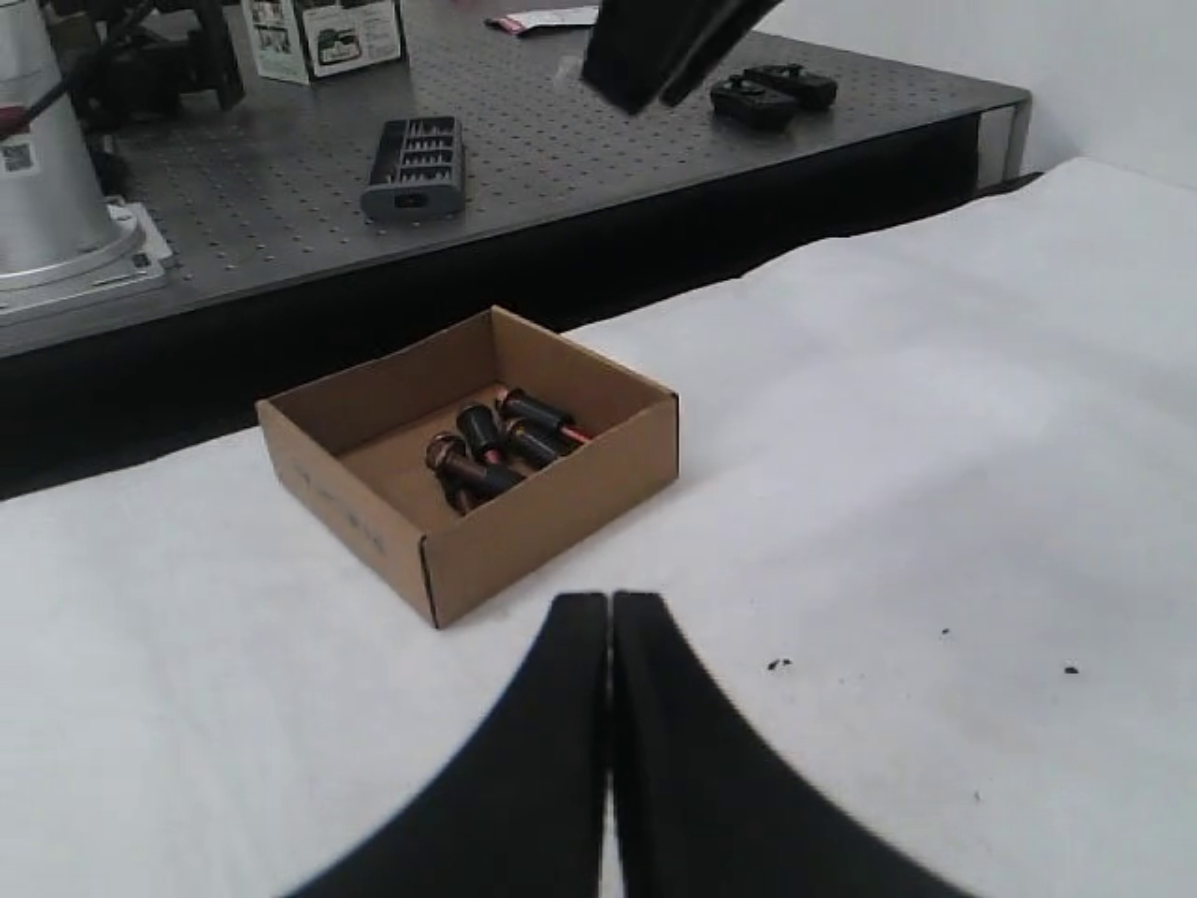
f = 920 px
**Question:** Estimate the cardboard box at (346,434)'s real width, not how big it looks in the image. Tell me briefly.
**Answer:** The cardboard box at (346,434) is roughly 153 mm across.

